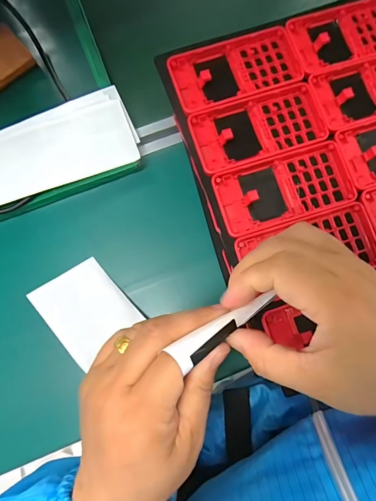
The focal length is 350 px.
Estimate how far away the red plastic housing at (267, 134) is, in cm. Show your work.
Opposite edges: (195, 147), (318, 109)
Real size ≈ 12.2 cm
Size in the image = √((318 − 195)² + (147 − 109)²) = 129 px
Distance = focal length × real size / size in the image = 350 × 12.2 / 129 = 33.1 cm
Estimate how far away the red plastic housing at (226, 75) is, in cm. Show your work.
Opposite edges: (173, 86), (294, 49)
Real size ≈ 12.4 cm
Size in the image = √((294 − 173)² + (86 − 49)²) = 127 px
Distance = focal length × real size / size in the image = 350 × 12.4 / 127 = 34.2 cm
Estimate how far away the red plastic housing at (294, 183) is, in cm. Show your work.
Opposite edges: (218, 210), (346, 171)
Real size ≈ 12.2 cm
Size in the image = √((346 − 218)² + (210 − 171)²) = 134 px
Distance = focal length × real size / size in the image = 350 × 12.2 / 134 = 31.9 cm
